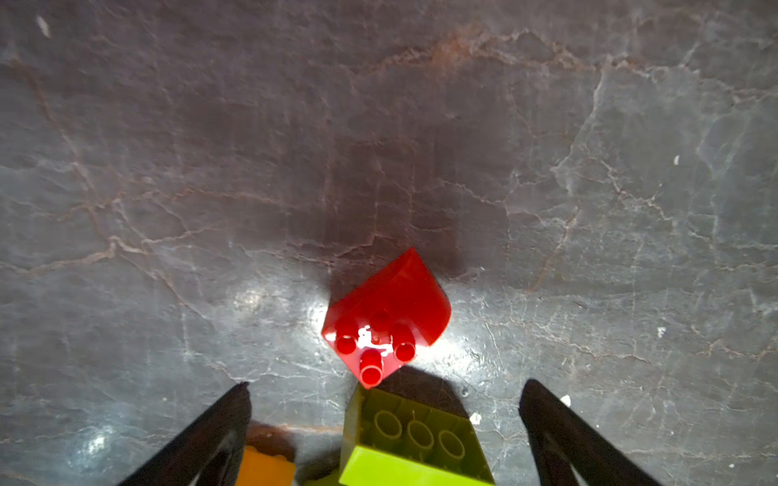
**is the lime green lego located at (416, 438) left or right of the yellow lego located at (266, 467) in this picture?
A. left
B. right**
B

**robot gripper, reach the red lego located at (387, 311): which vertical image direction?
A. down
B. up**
B

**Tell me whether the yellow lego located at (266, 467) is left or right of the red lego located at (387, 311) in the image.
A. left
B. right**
A

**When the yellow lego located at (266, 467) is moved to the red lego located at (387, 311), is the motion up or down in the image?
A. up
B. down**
A

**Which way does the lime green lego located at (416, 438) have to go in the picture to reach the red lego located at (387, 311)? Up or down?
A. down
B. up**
B

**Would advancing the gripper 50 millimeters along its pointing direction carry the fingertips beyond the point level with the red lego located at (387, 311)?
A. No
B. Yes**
B

